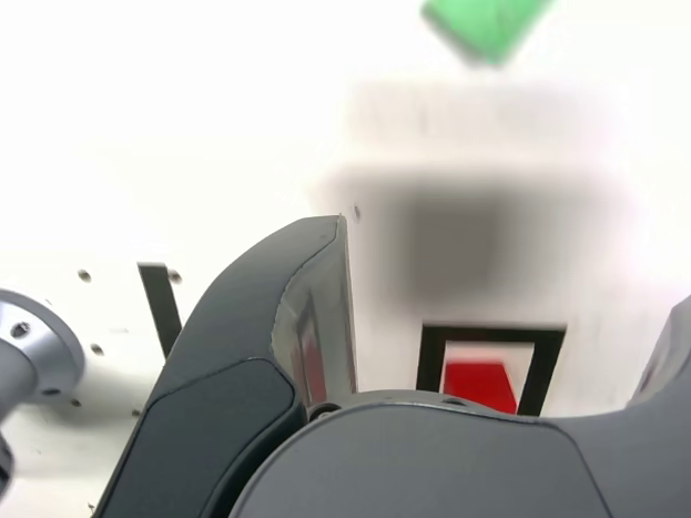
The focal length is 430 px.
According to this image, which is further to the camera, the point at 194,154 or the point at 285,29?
the point at 194,154

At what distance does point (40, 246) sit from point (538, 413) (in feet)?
1.23

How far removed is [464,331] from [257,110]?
0.19 meters

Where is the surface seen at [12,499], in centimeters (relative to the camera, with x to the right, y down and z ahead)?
(-33.9, 24.5, 43.4)

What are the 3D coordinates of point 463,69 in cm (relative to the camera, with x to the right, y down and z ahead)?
(5.9, -9.5, 21.7)

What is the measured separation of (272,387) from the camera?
0.227ft

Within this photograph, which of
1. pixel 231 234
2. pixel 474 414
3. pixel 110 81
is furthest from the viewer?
pixel 231 234

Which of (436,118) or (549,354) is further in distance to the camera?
(549,354)

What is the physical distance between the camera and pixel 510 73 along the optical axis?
21.7 centimetres

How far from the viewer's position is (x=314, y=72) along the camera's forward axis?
22.2cm

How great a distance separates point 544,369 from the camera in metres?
0.31

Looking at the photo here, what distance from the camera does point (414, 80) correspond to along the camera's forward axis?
0.22m

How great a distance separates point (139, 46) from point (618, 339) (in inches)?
13.52

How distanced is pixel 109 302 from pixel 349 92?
0.22 meters

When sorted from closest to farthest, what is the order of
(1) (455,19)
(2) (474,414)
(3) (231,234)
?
(2) (474,414)
(1) (455,19)
(3) (231,234)

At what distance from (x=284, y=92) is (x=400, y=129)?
65mm

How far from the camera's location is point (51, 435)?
38.0 centimetres

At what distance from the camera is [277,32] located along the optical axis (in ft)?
0.70

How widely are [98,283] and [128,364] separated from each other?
7.4cm

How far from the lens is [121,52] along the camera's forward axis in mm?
221

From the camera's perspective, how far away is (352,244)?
0.27 m

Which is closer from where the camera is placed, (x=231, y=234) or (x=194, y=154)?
(x=194, y=154)

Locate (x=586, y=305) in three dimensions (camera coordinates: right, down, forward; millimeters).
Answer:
(157, 30, 282)
